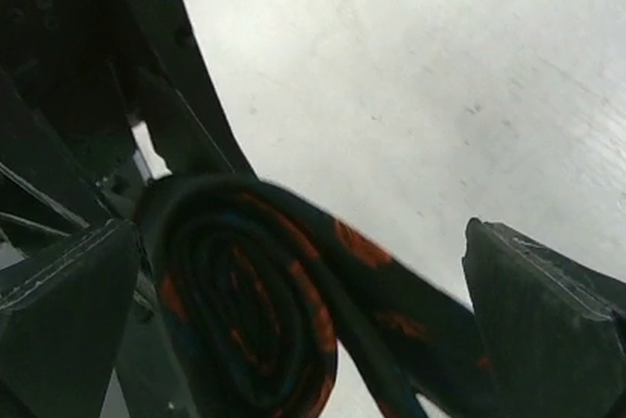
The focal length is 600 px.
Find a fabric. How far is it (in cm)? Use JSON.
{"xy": [266, 281], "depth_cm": 17.5}
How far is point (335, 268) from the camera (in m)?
0.174
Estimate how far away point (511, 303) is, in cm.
12.3
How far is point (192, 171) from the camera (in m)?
0.216
